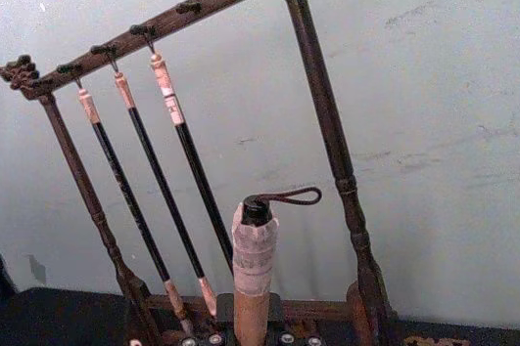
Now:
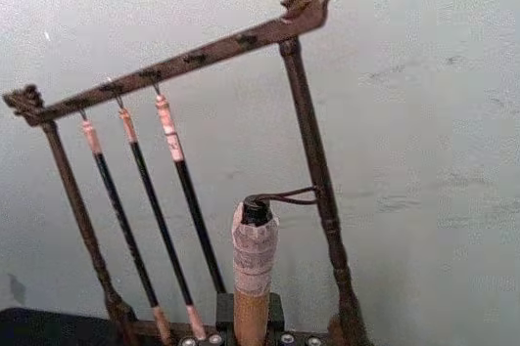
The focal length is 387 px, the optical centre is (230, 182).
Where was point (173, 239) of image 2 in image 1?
[184, 211]
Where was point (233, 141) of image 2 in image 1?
[240, 104]
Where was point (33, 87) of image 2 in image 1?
[27, 58]
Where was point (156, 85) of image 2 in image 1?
[150, 44]
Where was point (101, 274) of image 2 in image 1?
[111, 249]
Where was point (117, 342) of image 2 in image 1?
[131, 318]
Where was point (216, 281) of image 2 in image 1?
[227, 254]
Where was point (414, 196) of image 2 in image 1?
[438, 153]
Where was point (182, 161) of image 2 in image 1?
[183, 124]
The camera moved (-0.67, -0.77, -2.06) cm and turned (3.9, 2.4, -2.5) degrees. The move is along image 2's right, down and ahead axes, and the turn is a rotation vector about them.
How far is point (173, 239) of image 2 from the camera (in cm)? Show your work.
Same point in image 1: (184, 211)
Lens distortion: small
Without the rotation = (184, 211) rotated by (-3.9, -2.4, 2.5) degrees = (165, 235)
Shift in x = 165 − 173 = -8 px, too small to triangulate
Depth ≈ 51.7 cm
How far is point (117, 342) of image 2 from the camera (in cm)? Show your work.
Same point in image 1: (131, 318)
Lens distortion: small
Without the rotation = (131, 318) rotated by (-3.9, -2.4, 2.5) degrees = (104, 345)
Shift in x = 104 − 117 = -13 px
Pixels from centre = 104 − 230 = -126 px
Depth = (focal length × move right − pixels from centre × move ahead) ÷ shift = (387 × (-0.67) − (-126) × (-2.06)) ÷ (-13) = (-259.29 − 259.56) ÷ (-13) = -518.85 ÷ (-13) = 39.9 cm
